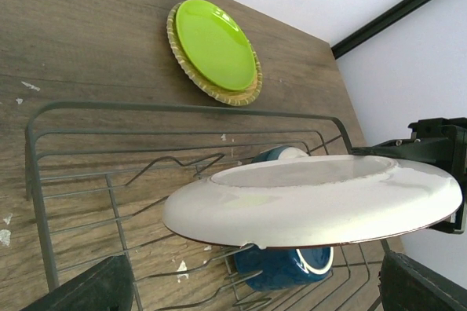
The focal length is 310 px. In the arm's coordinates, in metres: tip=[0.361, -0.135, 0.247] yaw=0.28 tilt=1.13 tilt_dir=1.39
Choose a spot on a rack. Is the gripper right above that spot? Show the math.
Rack: at (105, 162)
Spot straight below the gripper: (57, 308)
Gap right in the picture ≈ 0.007 m
Gap up in the picture ≈ 0.136 m
Picture right, in the arm's axes = (cos(yaw), sin(yaw)) = (cos(0.28), sin(0.28)) = (0.961, 0.276)
Picture up, in the arm's axes = (-sin(yaw), cos(yaw)) = (-0.276, 0.961)
Move = gap right × picture right + gap up × picture up = 0.007 × (0.961, 0.276) + 0.136 × (-0.276, 0.961) = (-0.031, 0.133) m
Target = tip + move = (0.361, -0.135) + (-0.031, 0.133) = (0.330, -0.002) m
Length of the move = √((-0.031)² + 0.133²) = 0.137 m
Lined up (within 0.02 m)? 0.137 ≥ 0.02, so no
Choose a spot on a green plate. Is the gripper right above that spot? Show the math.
Green plate: at (215, 44)
Spot straight below the gripper: (57, 308)
Gap right in the picture ≈ 0.112 m
Gap up in the picture ≈ 0.374 m
Picture right, in the arm's axes = (cos(yaw), sin(yaw)) = (cos(0.28), sin(0.28)) = (0.961, 0.276)
Picture up, in the arm's axes = (-sin(yaw), cos(yaw)) = (-0.276, 0.961)
Move = gap right × picture right + gap up × picture up = 0.112 × (0.961, 0.276) + 0.374 × (-0.276, 0.961) = (0.004, 0.390) m
Target = tip + move = (0.361, -0.135) + (0.004, 0.390) = (0.365, 0.255) m
Length of the move = √(0.004² + 0.390²) = 0.390 m
Lined up (within 0.02 m)? 0.390 ≥ 0.02, so no
